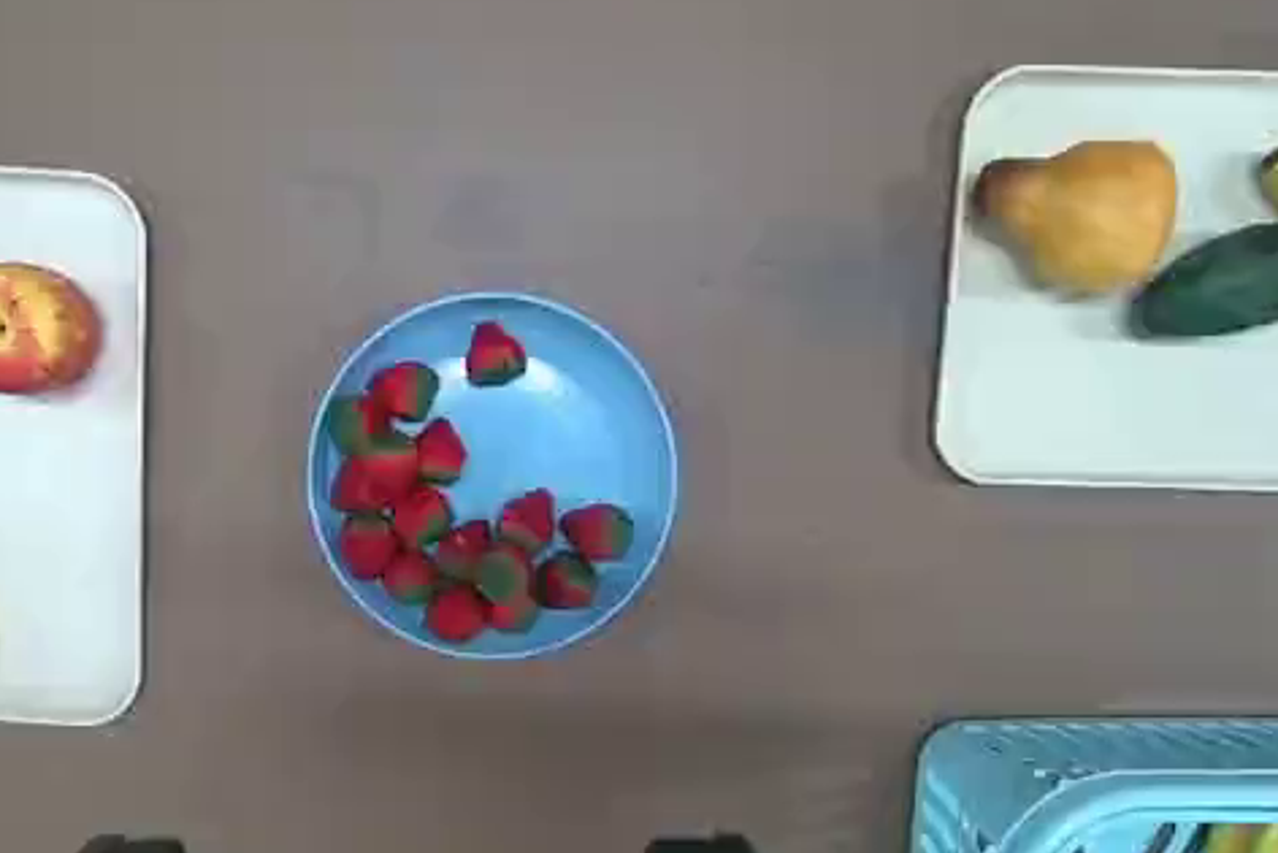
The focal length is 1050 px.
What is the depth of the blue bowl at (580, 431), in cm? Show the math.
True size ~ 19.8 cm
Edge pixels: (307, 475), (675, 475)
Size in pixels = 675 - 307 = 368 px
Depth = focal length * true size / size in pixels = 1050 * 19.8 / 368 = 56.5 cm
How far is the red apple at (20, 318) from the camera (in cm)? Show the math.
True size ~ 6.3 cm
Edge pixels: (20, 264), (20, 391)
Size in pixels = 391 - 264 = 127 px
Depth = focal length * true size / size in pixels = 1050 * 6.3 / 127 = 52.1 cm
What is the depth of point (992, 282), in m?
0.566
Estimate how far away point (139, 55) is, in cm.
54.8
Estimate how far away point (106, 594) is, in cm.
59.7
